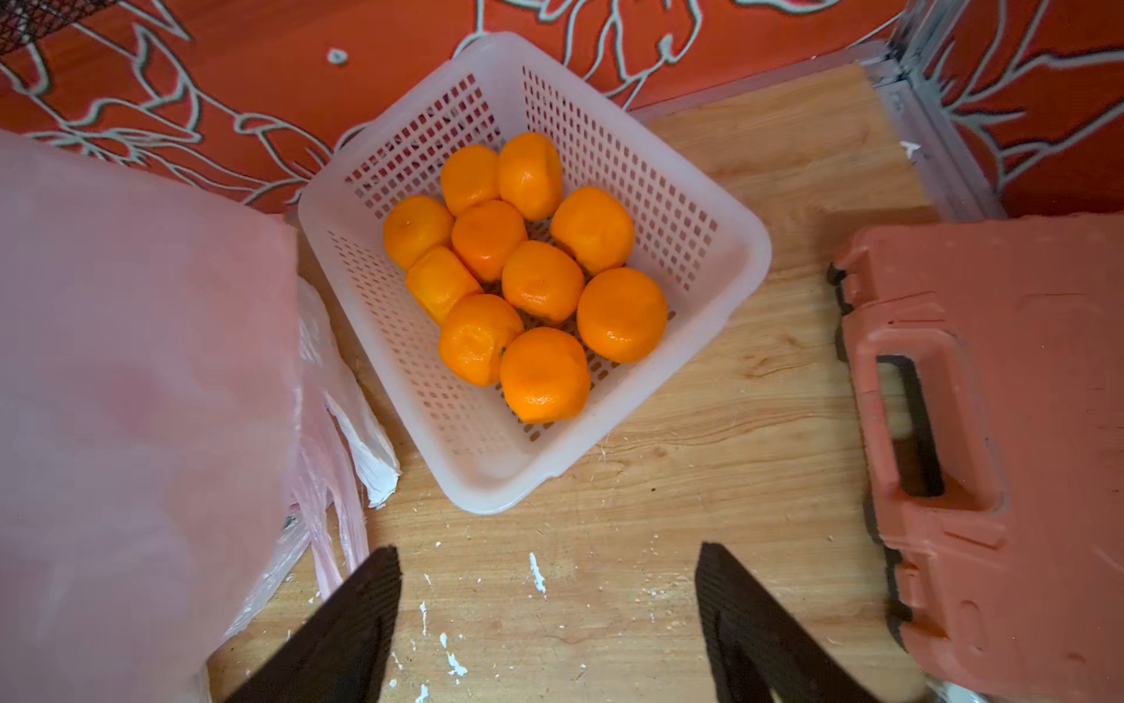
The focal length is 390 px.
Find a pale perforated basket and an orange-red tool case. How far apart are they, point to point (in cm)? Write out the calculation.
Pale perforated basket: at (699, 214), depth ~ 28.6 cm
Orange-red tool case: at (1003, 425), depth ~ 23.6 cm
Offset in the image plane ~ 21.2 cm
Depth offset = 28.6 - 23.6 = 5.0 cm
Total distance = sqrt(offset in the image plane**2 + depth offset**2) = sqrt(21.2**2 + 5.0**2) = 21.8 cm
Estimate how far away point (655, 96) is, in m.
0.47
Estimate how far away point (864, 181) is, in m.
0.36
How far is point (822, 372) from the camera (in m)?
0.32
